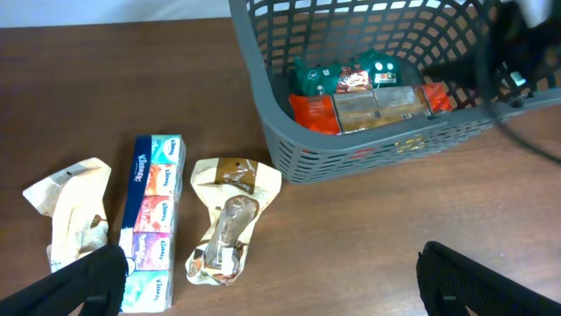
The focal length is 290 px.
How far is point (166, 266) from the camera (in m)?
0.402
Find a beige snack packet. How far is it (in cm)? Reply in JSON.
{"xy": [237, 183], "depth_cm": 46.7}
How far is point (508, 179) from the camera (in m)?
0.572
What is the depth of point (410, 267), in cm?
48.8
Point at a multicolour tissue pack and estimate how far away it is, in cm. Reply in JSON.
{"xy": [146, 238], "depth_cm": 41.2}
